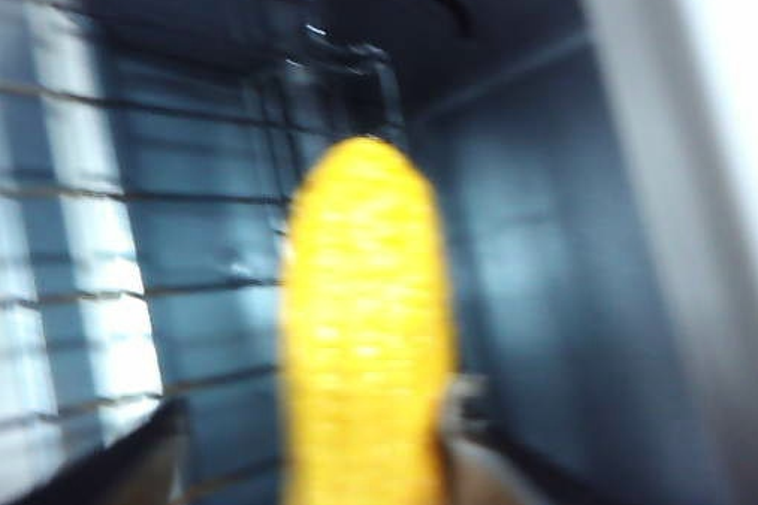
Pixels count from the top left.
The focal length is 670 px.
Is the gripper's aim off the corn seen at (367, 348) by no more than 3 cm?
yes

